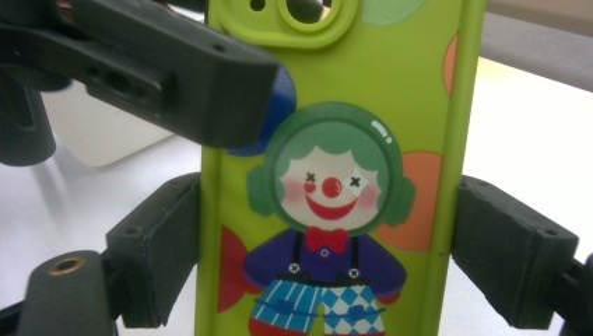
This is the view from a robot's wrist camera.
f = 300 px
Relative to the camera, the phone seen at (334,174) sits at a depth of 76 mm.
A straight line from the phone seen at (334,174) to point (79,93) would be 215 mm long.
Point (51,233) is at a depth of 216 mm.
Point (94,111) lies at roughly 223 mm from the camera.
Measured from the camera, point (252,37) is 73 mm away.
